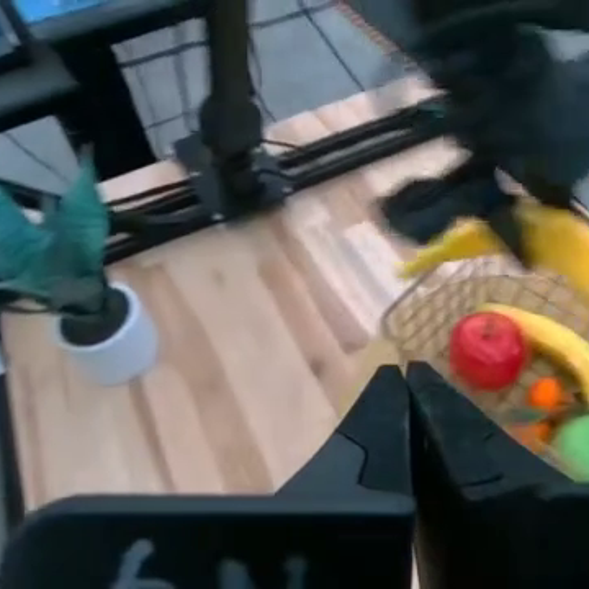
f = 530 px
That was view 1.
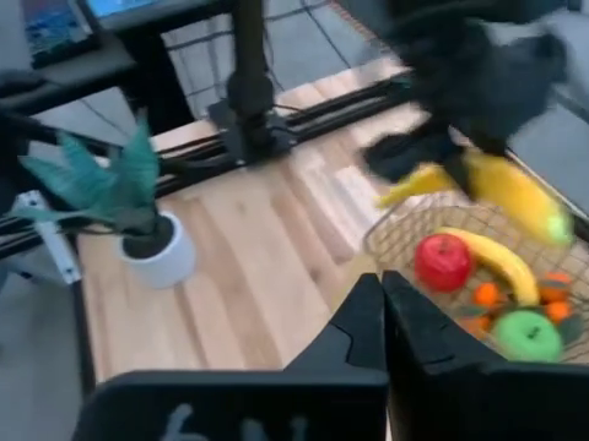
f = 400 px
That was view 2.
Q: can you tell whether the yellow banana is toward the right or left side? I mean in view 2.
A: Right.
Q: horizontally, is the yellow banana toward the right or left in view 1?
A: Right.
